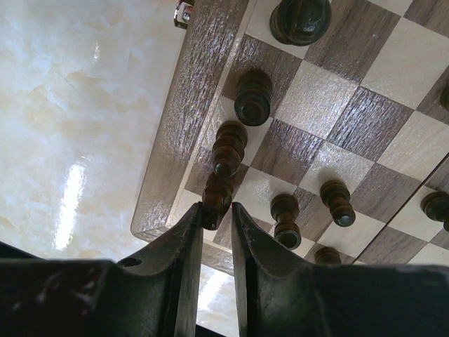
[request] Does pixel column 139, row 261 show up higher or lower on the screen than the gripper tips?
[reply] lower
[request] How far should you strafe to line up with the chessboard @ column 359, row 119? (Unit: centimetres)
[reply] 7.1cm right
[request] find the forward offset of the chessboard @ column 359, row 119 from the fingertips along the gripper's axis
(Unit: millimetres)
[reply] 27mm
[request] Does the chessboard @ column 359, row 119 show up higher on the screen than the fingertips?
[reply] yes
